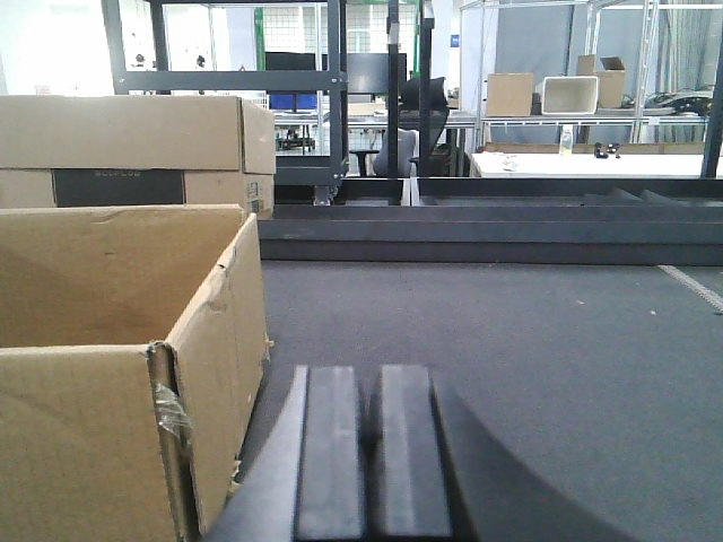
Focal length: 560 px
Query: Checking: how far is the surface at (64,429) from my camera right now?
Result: About 12.0 inches.
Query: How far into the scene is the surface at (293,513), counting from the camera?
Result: About 2.7 inches.
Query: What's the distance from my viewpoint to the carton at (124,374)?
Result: About 11.8 inches.
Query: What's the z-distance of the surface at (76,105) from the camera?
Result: About 40.9 inches.
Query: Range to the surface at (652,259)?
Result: About 39.5 inches.
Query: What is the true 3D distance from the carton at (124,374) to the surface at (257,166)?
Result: About 33.8 inches.
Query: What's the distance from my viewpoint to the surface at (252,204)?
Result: About 43.4 inches.
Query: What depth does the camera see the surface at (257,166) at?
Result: About 44.1 inches.
